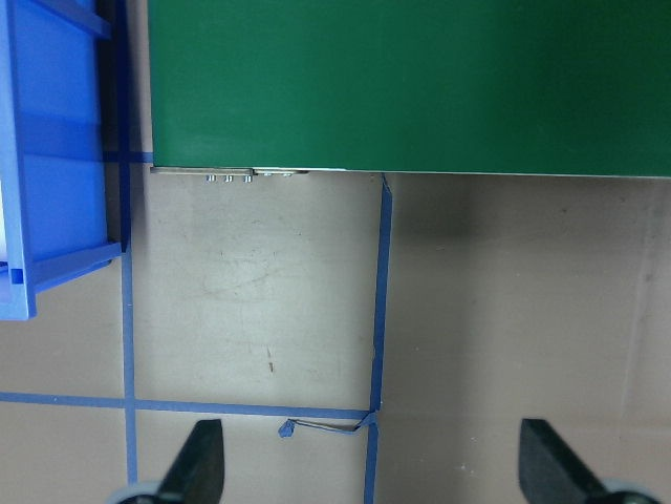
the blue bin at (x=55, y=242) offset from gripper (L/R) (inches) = left 9
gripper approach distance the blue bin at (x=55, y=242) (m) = 0.21
